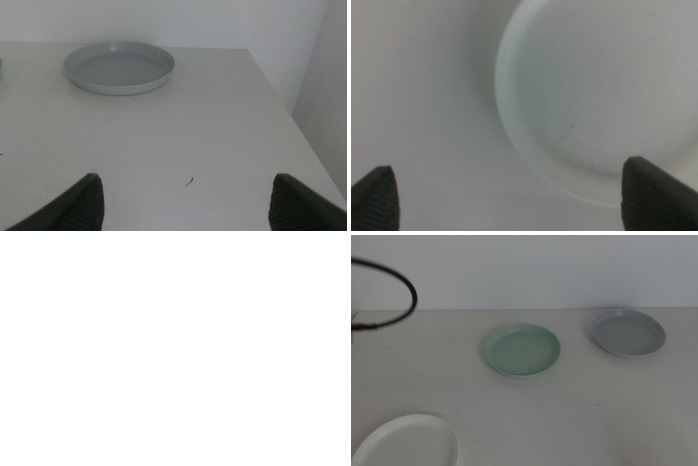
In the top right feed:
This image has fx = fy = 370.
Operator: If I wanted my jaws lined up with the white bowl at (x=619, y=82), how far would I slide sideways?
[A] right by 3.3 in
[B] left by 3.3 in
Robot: A
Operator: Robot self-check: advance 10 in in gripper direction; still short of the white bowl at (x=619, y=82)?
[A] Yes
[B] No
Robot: B
